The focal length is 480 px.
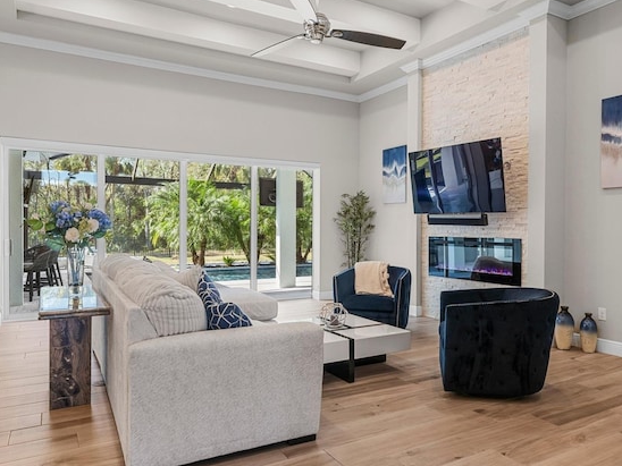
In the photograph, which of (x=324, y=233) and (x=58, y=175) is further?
(x=324, y=233)

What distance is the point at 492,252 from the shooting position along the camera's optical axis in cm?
548

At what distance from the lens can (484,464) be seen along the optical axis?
243 centimetres

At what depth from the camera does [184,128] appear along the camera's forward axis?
6.79 metres

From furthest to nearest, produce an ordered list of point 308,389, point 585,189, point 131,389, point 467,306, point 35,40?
point 35,40
point 585,189
point 467,306
point 308,389
point 131,389

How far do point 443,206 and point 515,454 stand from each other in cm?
368

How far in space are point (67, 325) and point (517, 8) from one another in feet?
16.5

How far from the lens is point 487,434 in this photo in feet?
9.10

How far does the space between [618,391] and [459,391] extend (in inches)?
48.8

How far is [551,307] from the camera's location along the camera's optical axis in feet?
10.8

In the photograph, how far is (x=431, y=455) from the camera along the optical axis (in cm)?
254

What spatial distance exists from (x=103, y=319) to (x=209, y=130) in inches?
161

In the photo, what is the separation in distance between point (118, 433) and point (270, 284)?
16.8ft

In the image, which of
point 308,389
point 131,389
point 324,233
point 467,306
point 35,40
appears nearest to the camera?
point 131,389

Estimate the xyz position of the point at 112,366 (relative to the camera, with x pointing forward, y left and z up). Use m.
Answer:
(2.95, 1.21, -0.82)

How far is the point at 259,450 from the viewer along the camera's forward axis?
2.61 m

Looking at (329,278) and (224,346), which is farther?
(329,278)

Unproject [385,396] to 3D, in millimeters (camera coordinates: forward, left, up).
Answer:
(3436, -542, -1188)

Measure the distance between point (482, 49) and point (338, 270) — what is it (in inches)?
158

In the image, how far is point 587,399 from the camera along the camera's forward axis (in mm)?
3337

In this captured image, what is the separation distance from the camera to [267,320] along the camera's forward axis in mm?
4732

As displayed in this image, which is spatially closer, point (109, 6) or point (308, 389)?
point (308, 389)

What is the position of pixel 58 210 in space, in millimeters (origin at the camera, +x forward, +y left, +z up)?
(3396, 1773, 159)
